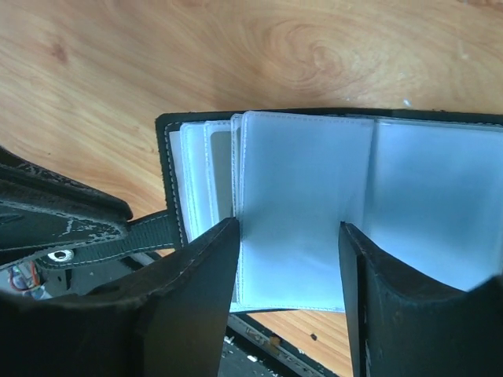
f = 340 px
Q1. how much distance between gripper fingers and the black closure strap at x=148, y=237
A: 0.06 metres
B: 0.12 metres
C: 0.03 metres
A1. A: 0.06 metres

